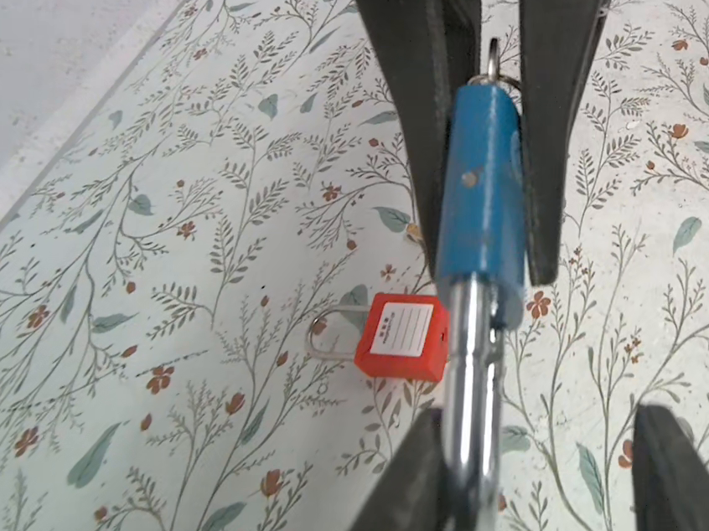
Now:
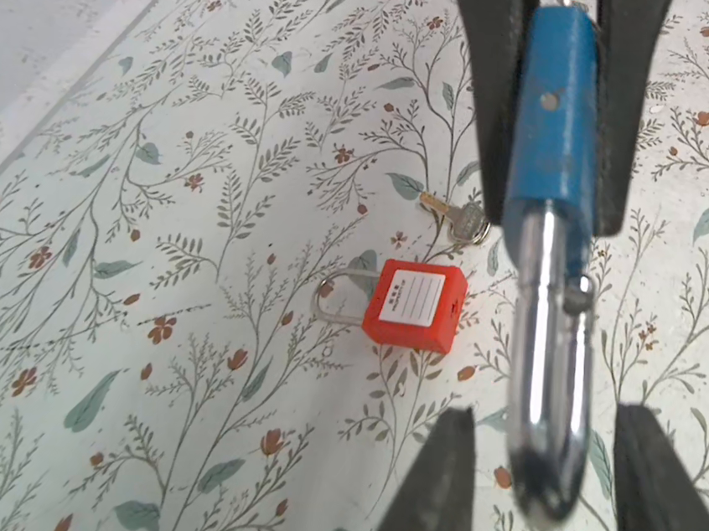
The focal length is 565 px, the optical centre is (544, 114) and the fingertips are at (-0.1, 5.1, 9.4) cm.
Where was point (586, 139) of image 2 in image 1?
[507, 208]
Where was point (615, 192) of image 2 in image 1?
[545, 245]
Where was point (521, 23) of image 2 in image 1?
[447, 101]
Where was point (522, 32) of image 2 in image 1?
[448, 109]
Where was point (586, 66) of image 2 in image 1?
[505, 140]
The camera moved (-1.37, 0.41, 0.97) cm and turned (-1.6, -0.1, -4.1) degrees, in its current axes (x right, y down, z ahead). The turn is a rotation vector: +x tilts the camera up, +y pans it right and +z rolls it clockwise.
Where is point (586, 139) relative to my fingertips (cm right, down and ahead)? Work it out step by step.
In image 1: (507, 208)
Lens distortion: small
Corrected for the turn = (507, 208) rotated by (1.6, 0.1, 4.1) degrees = (502, 189)
Disparity in x = 502 - 586 = -84 px
Pixels from centre = 502 - 544 = -42 px
Depth = (focal length * move right - pixels from centre * move ahead) / disparity = (565 * (-1.37) - (-42) * 0.97) / (-84) = (-774.05 - (-40.74)) / (-84) = -733.31 / (-84) = 8.7 cm
Right of the camera = (x - centre x) * depth / focal length = (586 - 544) * 8.7 / 565 = 0.6 cm
Down from the camera = (y - centre y) * depth / focal length = (139 - 114) * 8.7 / 565 = 0.4 cm
From the fingertips = (right, down, depth) - fingertips = (0.6, 0.4, 8.7) - (-0.1, 5.1, 9.4) = (0.7, -4.7, -0.7) cm
Is that point where the fingertips would close? no
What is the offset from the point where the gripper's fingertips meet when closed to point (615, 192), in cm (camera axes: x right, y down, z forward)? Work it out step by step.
In image 1: (545, 245)
Lens distortion: small
Corrected for the turn = (545, 245) rotated by (1.6, 0.1, 4.1) degrees = (537, 228)
Disparity in x = 537 - 615 = -78 px
Pixels from centre = 537 - 544 = -7 px
Depth = (focal length * move right - pixels from centre * move ahead) / disparity = (565 * (-1.37) - (-7) * 0.97) / (-78) = (-774.05 - (-6.79)) / (-78) = -767.26 / (-78) = 9.8 cm
Right of the camera = (x - centre x) * depth / focal length = (615 - 544) * 9.8 / 565 = 1.2 cm
Down from the camera = (y - centre y) * depth / focal length = (192 - 114) * 9.8 / 565 = 1.4 cm
From the fingertips = (right, down, depth) - fingertips = (1.2, 1.4, 9.8) - (-0.1, 5.1, 9.4) = (1.3, -3.7, 0.4) cm
Is that point where the fingertips would close? no
